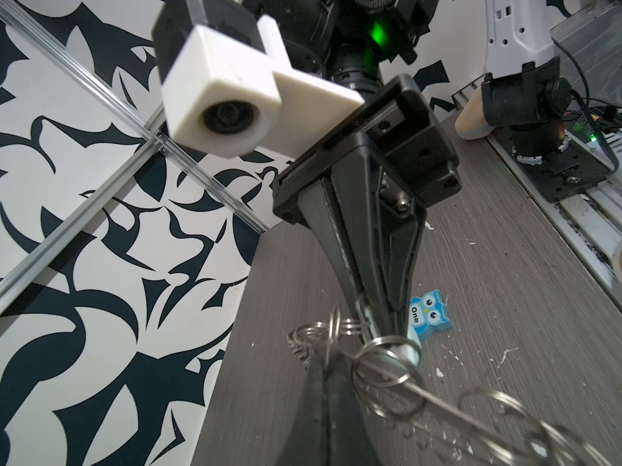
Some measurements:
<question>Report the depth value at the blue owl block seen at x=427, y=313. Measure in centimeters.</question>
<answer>36.1 centimeters</answer>
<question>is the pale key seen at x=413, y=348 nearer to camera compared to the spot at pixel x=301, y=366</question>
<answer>Yes</answer>
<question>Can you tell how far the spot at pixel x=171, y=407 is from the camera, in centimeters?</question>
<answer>58.5 centimeters</answer>
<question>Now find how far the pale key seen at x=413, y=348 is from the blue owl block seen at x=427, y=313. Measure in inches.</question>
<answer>11.5 inches</answer>
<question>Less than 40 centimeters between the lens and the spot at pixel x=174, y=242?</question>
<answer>No</answer>
